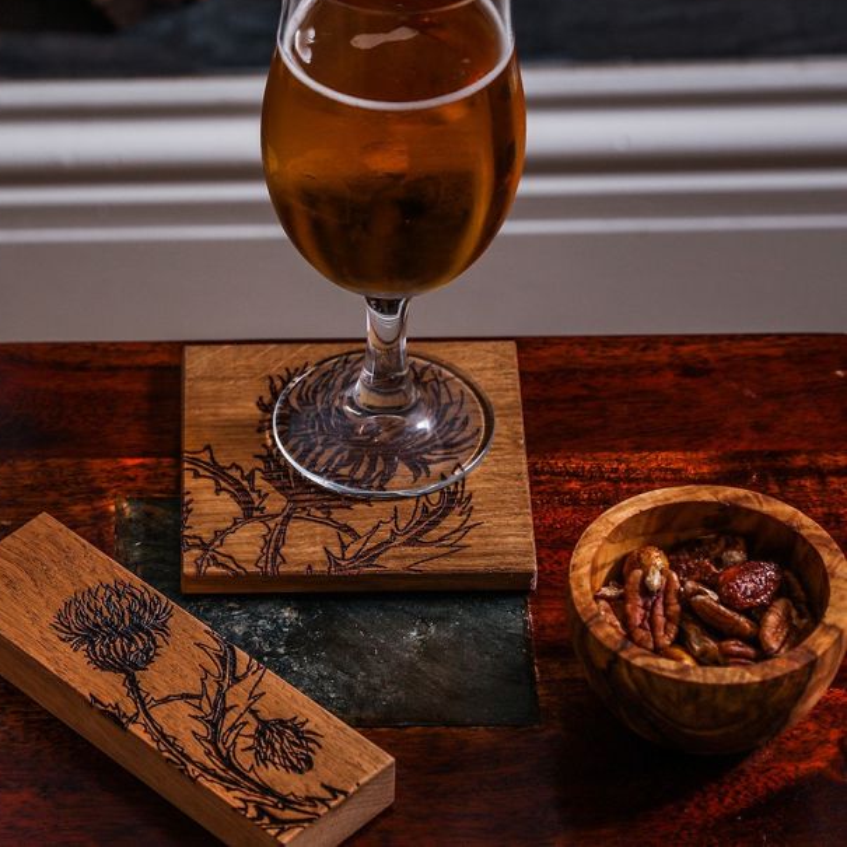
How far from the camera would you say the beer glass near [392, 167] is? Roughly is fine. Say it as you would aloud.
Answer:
seventy-three centimetres
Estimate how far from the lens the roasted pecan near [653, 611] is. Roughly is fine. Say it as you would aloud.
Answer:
seventy-two centimetres
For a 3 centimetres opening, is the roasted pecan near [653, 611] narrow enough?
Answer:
yes
